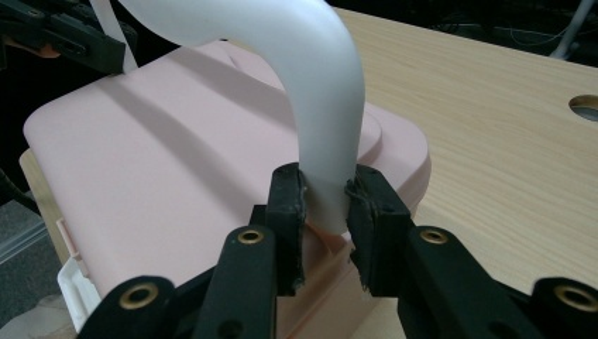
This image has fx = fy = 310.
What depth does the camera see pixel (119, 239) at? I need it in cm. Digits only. 11.3
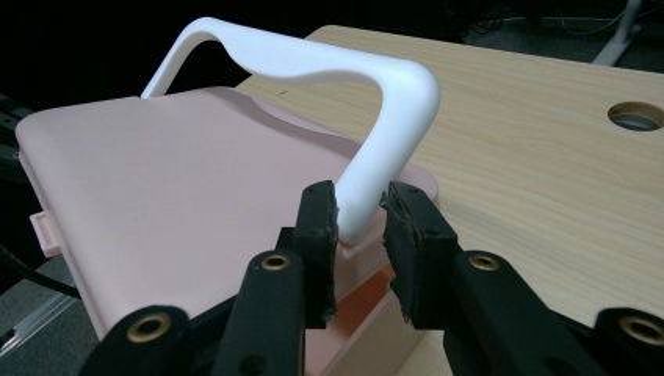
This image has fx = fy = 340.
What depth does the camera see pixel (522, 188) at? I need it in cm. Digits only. 33.0
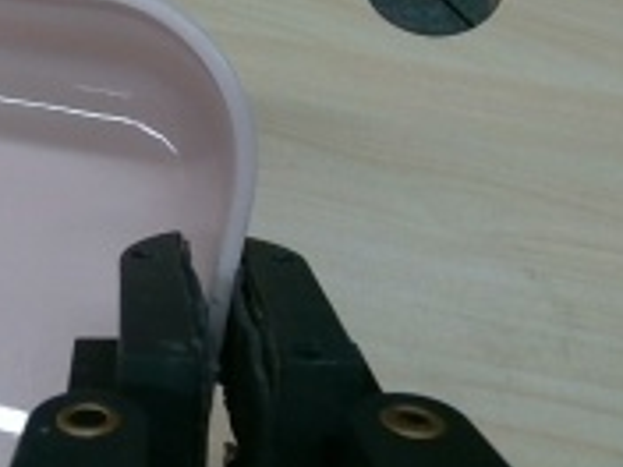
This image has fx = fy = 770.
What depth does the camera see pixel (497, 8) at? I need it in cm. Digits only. 29.8
